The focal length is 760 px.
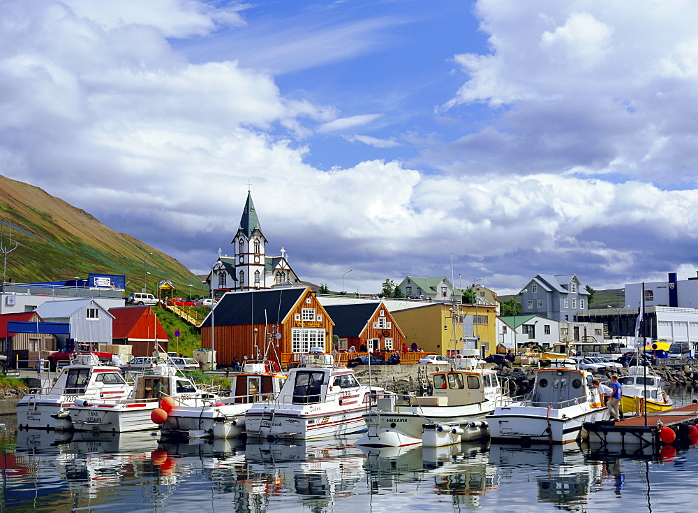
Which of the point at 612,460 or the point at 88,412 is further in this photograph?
the point at 88,412

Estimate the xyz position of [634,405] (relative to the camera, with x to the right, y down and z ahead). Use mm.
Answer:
(15024, 7815, 39812)

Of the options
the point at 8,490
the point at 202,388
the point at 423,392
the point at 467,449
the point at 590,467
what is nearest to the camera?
the point at 8,490

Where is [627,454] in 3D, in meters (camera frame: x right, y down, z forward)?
(9.88, 7.03, 26.84)

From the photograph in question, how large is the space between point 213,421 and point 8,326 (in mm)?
37063

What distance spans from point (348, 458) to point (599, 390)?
13.1m

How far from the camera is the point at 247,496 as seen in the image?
2042cm

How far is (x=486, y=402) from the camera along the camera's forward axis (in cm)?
3322

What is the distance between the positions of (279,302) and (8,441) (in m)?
37.0

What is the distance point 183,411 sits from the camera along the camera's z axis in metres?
31.7

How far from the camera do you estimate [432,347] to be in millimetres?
78500

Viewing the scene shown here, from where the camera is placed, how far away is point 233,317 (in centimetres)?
6906

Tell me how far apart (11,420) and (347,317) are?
1589 inches

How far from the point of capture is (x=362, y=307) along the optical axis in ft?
248

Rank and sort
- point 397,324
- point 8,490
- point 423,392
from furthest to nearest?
point 397,324 > point 423,392 > point 8,490

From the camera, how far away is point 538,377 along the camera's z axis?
105 ft

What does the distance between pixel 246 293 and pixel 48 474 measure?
48.5 metres

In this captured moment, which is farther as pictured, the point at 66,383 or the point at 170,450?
the point at 66,383

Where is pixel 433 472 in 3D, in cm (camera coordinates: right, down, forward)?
(268, 687, 2409)

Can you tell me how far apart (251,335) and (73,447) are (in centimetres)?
3649

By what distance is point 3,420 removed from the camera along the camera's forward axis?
130ft

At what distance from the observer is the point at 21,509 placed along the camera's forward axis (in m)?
18.5

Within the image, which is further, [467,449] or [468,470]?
[467,449]
